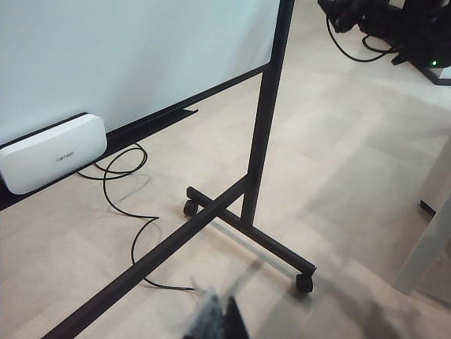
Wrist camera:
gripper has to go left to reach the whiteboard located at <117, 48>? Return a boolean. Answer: True
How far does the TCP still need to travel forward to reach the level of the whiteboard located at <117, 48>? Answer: Projected onto the approach axis, the distance from the fingertips to the whiteboard located at <117, 48> comes to 413 millimeters.
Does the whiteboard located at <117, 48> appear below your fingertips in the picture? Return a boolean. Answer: False.
